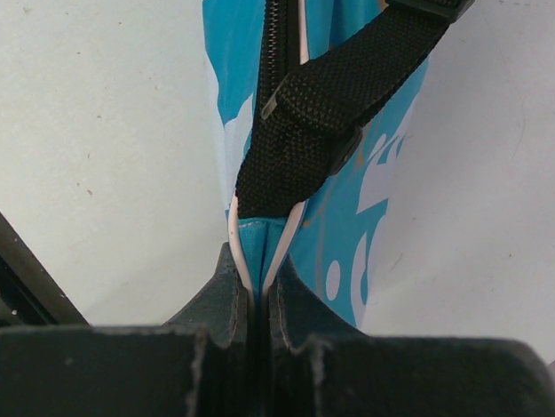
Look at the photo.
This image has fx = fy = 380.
**Given the surface at column 527, row 157 and the surface at column 162, row 279, return the one farther from the camera. Return JSON.**
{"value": "surface at column 527, row 157"}

**Need depth of the surface at column 510, row 280 from the camera. Answer in centimetres. Return JSON.**
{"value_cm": 37.6}

**Distance of the surface at column 107, row 305 from camera < 13 cm? Return JSON.**
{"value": false}

**Depth estimate for the surface at column 469, row 150, please. Answer in centimetres. Return JSON.**
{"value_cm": 33.6}

**Now determine: the surface at column 473, row 254 or the surface at column 196, row 101, which is farther from the camera? Return JSON.**
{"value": "surface at column 473, row 254"}

**distance the surface at column 196, row 101 and the surface at column 162, row 279
Answer in centimetres. Return JSON.**
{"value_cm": 13.3}

